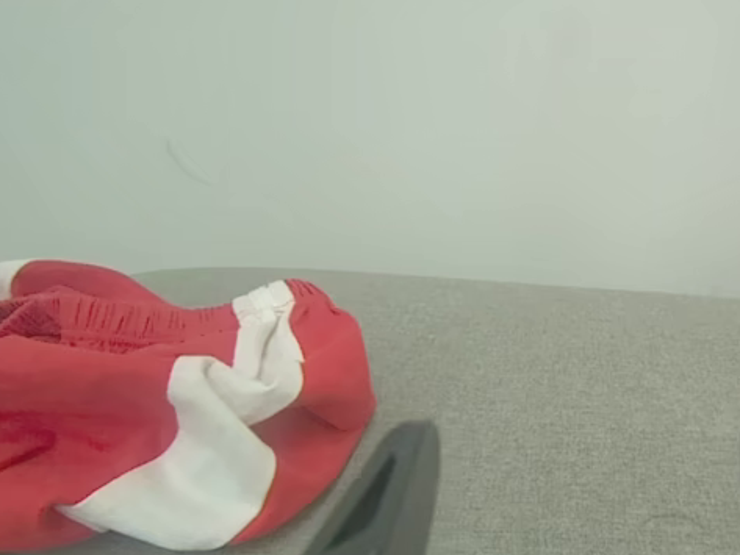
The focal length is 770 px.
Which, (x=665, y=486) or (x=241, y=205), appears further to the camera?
(x=241, y=205)

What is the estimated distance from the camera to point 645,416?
31.2cm

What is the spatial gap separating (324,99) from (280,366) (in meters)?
0.42

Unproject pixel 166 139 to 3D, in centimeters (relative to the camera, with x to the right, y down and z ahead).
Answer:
(-16.2, -11.0, 71.8)

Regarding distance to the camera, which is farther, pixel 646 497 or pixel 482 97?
pixel 482 97

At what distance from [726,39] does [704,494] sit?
436 mm

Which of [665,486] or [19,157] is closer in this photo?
[665,486]

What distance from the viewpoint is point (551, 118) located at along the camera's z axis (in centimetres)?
62.6

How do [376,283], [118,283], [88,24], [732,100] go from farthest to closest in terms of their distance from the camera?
[88,24] → [732,100] → [376,283] → [118,283]

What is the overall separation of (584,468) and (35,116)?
2.012 feet

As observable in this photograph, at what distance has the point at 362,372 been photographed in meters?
0.31

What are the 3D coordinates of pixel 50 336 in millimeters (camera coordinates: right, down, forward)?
(-128, 27, 350)

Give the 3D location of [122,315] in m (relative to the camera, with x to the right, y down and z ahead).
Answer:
(-0.099, 0.018, 0.348)

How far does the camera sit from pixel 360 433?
317 mm

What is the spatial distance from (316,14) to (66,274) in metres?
0.33

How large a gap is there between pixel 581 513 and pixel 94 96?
0.59 m

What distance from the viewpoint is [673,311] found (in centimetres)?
42.7

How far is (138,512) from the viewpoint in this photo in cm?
25.6

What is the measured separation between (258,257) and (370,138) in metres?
0.15

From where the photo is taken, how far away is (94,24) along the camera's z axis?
0.70m

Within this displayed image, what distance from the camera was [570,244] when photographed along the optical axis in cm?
65.5

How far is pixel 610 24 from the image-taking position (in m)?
0.59

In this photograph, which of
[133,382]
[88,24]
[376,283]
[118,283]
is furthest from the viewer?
[88,24]
